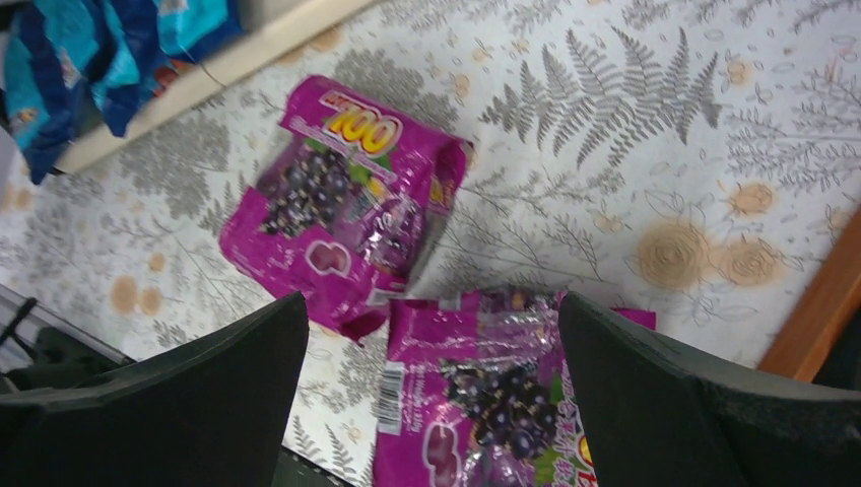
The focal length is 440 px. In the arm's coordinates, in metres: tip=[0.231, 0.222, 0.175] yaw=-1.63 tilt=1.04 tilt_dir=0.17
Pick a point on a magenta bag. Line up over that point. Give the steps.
Magenta bag: at (336, 222)
Going straight down, the gripper lands at: (511, 301)
Error right in the image ≈ -0.112 m
Error up in the image ≈ 0.053 m
Image right, in the arm's axes = (cos(yaw), sin(yaw)) = (cos(-1.63), sin(-1.63)) = (-0.059, -0.998)
Image up, in the arm's axes = (-sin(yaw), cos(yaw)) = (0.998, -0.059)
Move = error right · image right + error up · image up = -0.112 · (-0.059, -0.998) + 0.053 · (0.998, -0.059) = (0.060, 0.109) m
Target = tip + move = (0.231, 0.222) + (0.060, 0.109) = (0.291, 0.331) m
Length of the move = √(0.060² + 0.109²) = 0.124 m
Already lined up (within 0.02 m)? 0.124 ≥ 0.02, so no
